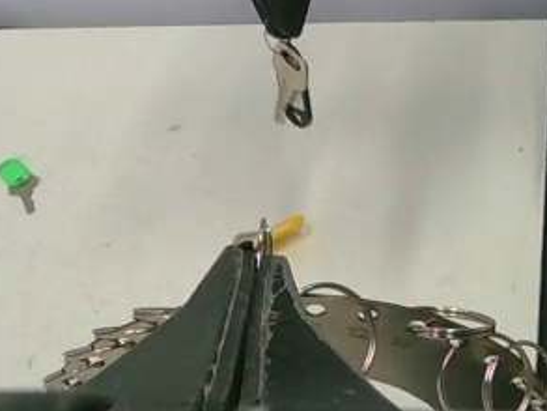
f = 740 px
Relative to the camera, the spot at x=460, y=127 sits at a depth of 23.0 in.
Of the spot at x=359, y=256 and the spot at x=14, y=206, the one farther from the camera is the spot at x=14, y=206.
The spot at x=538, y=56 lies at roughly 25.2 in from the camera.
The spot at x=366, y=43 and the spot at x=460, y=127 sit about 6.5 in from each other.
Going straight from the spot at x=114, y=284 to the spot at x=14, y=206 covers 5.9 in.
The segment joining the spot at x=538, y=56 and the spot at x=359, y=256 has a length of 10.9 in.
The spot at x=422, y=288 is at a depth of 18.6 in.
